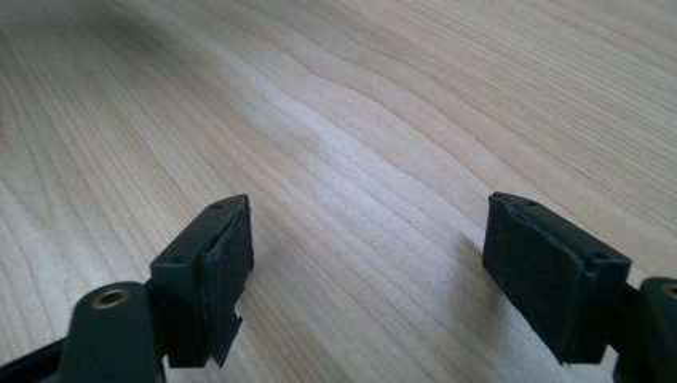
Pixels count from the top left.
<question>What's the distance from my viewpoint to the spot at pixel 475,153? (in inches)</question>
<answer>Estimated at 4.9 in.</answer>
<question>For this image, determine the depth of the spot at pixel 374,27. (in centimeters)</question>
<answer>Somewhere near 16.0 cm.</answer>
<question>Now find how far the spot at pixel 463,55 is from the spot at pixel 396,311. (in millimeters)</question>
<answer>Straight line: 114 mm.</answer>
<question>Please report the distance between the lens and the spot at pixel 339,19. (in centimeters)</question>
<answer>Estimated at 16.4 cm.</answer>
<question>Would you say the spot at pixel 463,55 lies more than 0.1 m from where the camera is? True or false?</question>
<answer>True</answer>
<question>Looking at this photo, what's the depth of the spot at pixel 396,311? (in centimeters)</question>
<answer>9.8 cm.</answer>
